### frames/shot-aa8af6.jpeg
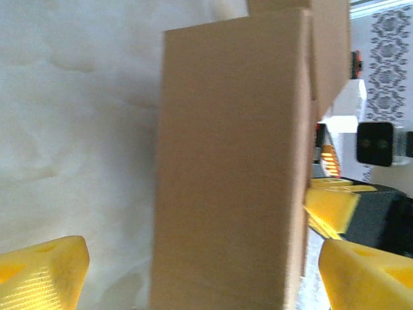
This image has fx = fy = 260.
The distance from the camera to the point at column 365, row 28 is 0.632 meters.
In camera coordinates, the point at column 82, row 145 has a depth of 0.111 meters.
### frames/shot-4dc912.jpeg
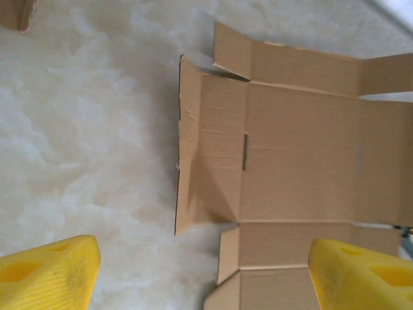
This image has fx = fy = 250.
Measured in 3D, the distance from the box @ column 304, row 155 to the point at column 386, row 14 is 0.357 meters.
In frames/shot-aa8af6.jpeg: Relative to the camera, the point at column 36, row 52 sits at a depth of 0.095 meters.
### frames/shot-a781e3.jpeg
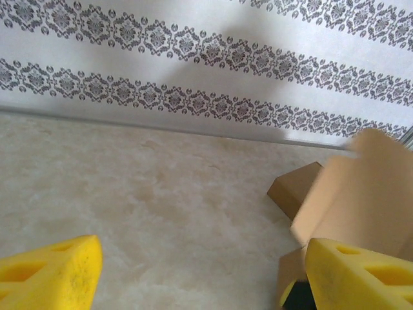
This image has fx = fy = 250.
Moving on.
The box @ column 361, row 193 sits 0.355 meters from the camera.
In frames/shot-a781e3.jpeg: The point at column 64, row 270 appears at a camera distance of 0.070 meters.
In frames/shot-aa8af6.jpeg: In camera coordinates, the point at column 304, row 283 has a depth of 0.398 meters.
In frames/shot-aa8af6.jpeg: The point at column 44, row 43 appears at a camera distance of 0.097 meters.
